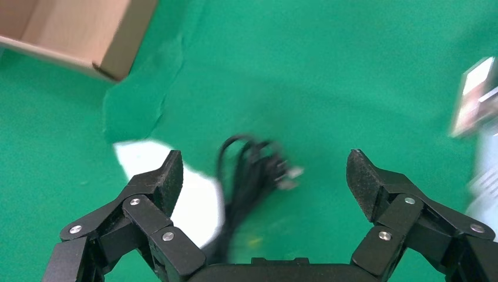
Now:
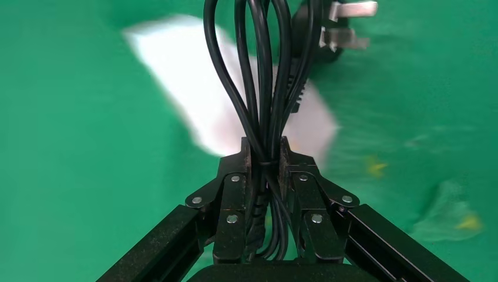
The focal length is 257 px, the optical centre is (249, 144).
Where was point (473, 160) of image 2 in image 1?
[317, 225]
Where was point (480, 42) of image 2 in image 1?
[311, 154]
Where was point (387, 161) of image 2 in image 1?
[268, 224]
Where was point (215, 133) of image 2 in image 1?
hidden
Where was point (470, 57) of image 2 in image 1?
[307, 162]
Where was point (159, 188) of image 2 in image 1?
hidden
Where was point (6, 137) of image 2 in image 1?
out of view
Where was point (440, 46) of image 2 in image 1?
[292, 154]
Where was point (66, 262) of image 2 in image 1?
out of view
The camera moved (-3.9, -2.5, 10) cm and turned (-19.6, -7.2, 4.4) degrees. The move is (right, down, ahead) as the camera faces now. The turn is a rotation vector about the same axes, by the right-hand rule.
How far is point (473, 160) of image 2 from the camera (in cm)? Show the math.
In image 1: (317, 225)
Lens distortion: small
With the camera's turn undone = (317, 225) rotated by (19.6, 7.2, -4.4) degrees = (352, 129)
Disparity in x = 352 − 473 = -121 px
Pixels from centre = 352 − 249 = 103 px
Depth = (focal length × move right − pixels from centre × move ahead) ÷ disparity = (257 × (-3.9) − 103 × 10) ÷ (-121) = (-1002.3 − 1030) ÷ (-121) = -2032.3 ÷ (-121) = 16.8 cm
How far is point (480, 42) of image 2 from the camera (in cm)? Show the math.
In image 1: (311, 154)
Lens distortion: small
With the camera's turn undone = (311, 154) rotated by (19.6, 7.2, -4.4) degrees = (348, 55)
Disparity in x = 348 − 480 = -132 px
Pixels from centre = 348 − 249 = 99 px
Depth = (focal length × move right − pixels from centre × move ahead) ÷ disparity = (257 × (-3.9) − 99 × 10) ÷ (-132) = (-1002.3 − 990) ÷ (-132) = -1992.3 ÷ (-132) = 15.1 cm
